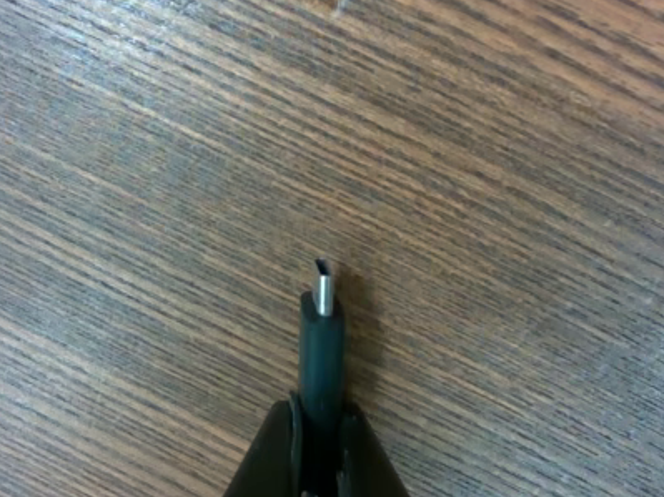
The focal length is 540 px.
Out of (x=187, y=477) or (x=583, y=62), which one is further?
(x=187, y=477)

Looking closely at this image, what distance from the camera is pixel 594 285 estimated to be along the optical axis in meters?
0.089

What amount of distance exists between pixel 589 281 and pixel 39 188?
0.315 ft

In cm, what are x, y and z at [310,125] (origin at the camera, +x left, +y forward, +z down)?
(0.4, 8.8, -2.0)

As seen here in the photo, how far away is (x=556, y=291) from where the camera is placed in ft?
0.294

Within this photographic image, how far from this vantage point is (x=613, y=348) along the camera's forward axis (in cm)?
9.1

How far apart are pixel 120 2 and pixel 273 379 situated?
0.070 m

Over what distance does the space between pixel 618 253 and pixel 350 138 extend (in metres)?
0.047

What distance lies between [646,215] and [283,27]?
0.213ft

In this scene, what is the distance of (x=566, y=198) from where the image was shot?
8.6 centimetres

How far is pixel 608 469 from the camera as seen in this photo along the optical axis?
3.75 inches

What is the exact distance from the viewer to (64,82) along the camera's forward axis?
90 millimetres

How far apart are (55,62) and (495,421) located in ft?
0.321

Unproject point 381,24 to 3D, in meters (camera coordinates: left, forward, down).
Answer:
(-0.008, 0.083, -0.035)

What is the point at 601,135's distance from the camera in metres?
0.084

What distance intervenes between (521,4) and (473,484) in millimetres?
81

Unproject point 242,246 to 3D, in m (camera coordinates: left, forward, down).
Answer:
(0.016, 0.093, 0.000)

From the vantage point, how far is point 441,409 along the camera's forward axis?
0.096m

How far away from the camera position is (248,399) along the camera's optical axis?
9.9cm

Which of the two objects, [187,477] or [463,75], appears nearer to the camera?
[463,75]
